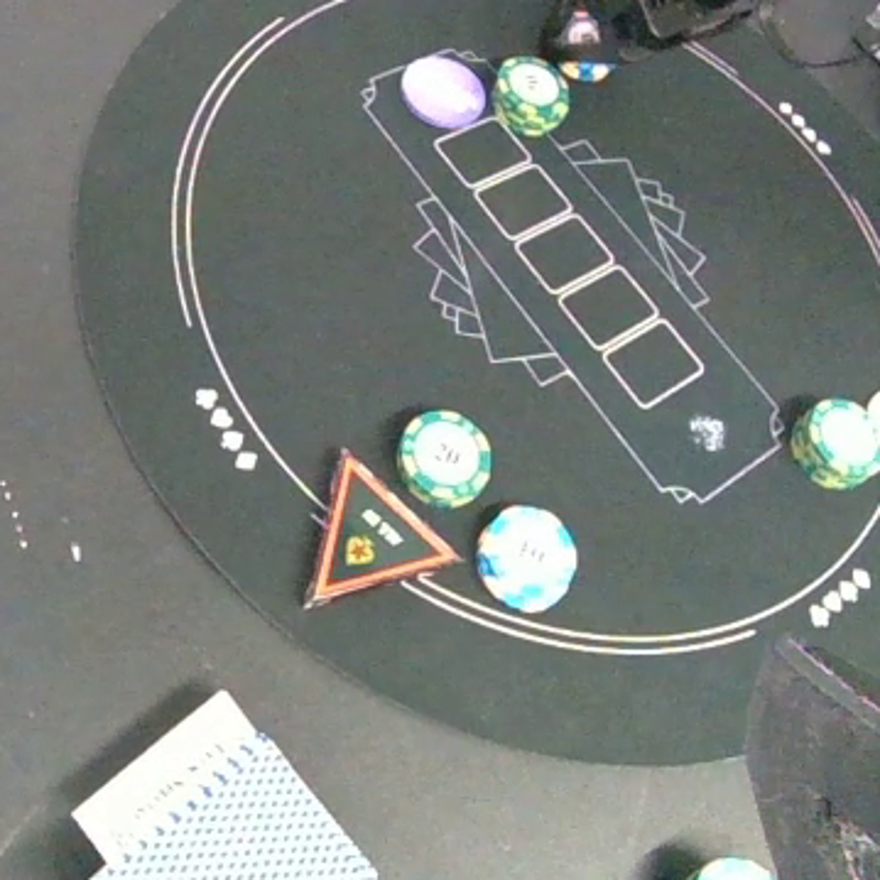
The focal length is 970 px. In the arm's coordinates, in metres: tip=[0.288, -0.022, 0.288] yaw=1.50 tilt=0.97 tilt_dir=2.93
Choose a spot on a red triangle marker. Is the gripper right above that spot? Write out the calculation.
Red triangle marker: at (368, 535)
Where the gripper would land: (168, 837)
Gap right in the picture: about 0.074 m
Gap up in the picture: about 0.115 m
Picture right, in the arm's axes = (cos(yaw), sin(yaw)) = (cos(1.50), sin(1.50)) = (0.071, 0.997)
Picture up, in the arm's axes = (-sin(yaw), cos(yaw)) = (-0.997, 0.071)
Move = gap right * picture right + gap up * picture up = 0.074 * (0.071, 0.997) + 0.115 * (-0.997, 0.071) = (-0.109, 0.082) m
Target = tip + move = (0.288, -0.022) + (-0.109, 0.082) = (0.179, 0.060) m
Length of the move = sqrt((-0.109)^2 + 0.082^2) = 0.136 m
Lined up (within 0.02 m)? 0.136 >= 0.02, so no
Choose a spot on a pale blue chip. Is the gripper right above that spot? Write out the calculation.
Pale blue chip: at (530, 557)
Where the gripper would land: (168, 837)
Gap right in the picture: about 0.144 m
Gap up in the picture: about 0.109 m
Picture right, in the arm's axes = (cos(yaw), sin(yaw)) = (cos(1.50), sin(1.50)) = (0.071, 0.997)
Picture up, in the arm's axes = (-sin(yaw), cos(yaw)) = (-0.997, 0.071)
Move = gap right * picture right + gap up * picture up = 0.144 * (0.071, 0.997) + 0.109 * (-0.997, 0.071) = (-0.098, 0.151) m
Target = tip + move = (0.288, -0.022) + (-0.098, 0.151) = (0.190, 0.129) m
Length of the move = sqrt((-0.098)^2 + 0.151^2) = 0.180 m
Lined up (within 0.02 m)? 0.180 >= 0.02, so no
